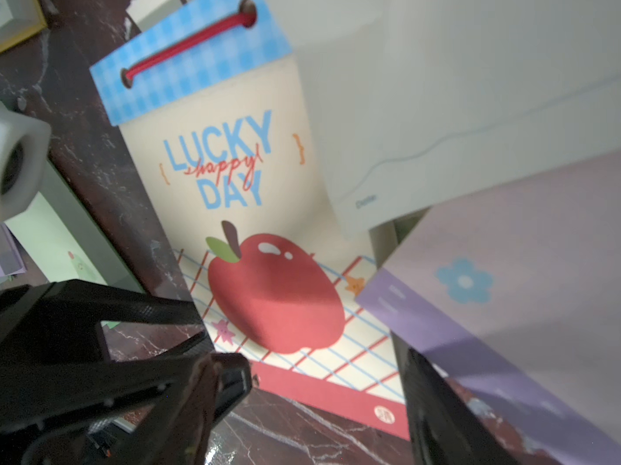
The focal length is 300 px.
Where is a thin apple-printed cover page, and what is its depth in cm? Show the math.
Location: (276, 274)
Edges: (205, 89), (342, 415)
Apparent size = √((342 − 205)² + (415 − 89)²) = 354 px
Actual size ≈ 12.5 cm
Distance = focal length × actual size ÷ apparent size = 300 × 12.5 ÷ 354 = 10.6 cm
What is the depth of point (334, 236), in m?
0.087
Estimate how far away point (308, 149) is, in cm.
7.8
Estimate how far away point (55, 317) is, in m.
0.127
